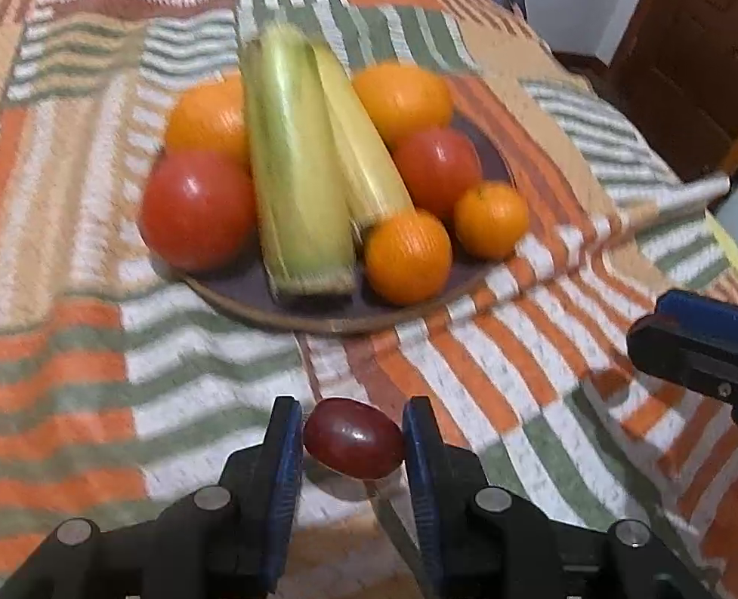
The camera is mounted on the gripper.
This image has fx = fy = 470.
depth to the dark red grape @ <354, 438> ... 11.4 cm
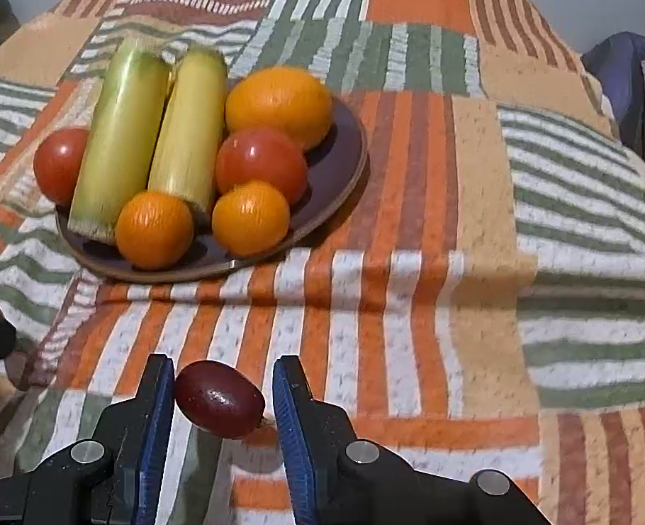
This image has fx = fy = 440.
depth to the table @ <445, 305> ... 19.2 cm
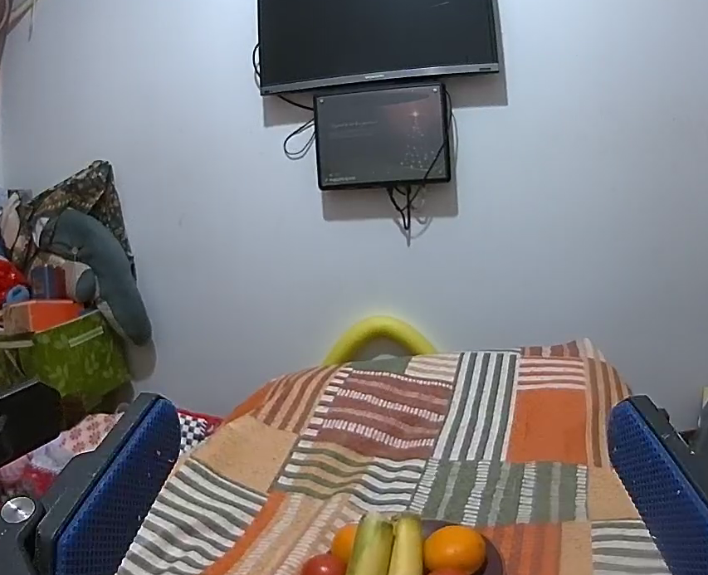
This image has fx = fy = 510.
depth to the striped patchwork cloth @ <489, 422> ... 74.6 cm
